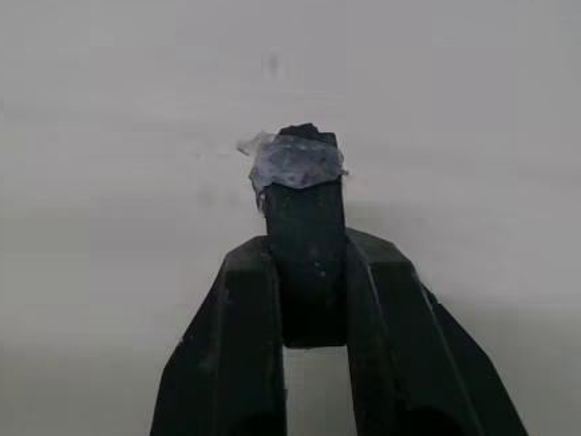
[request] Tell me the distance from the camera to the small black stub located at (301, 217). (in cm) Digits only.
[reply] 8.9
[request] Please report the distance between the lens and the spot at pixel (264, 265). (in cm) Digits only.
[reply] 7.9
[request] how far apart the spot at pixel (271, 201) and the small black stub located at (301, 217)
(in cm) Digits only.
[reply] 0.6
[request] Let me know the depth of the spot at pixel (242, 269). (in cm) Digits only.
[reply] 7.8
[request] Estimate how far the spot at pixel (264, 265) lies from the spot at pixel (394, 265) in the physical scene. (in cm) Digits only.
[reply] 1.9
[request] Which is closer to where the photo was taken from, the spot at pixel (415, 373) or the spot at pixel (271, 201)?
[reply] spot at pixel (415, 373)
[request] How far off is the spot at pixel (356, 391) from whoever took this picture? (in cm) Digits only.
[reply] 8.0
